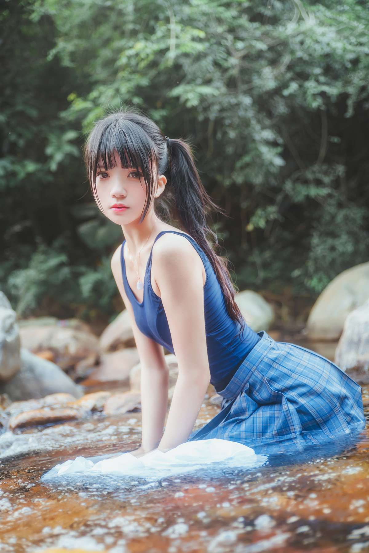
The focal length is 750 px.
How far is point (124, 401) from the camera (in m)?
2.05
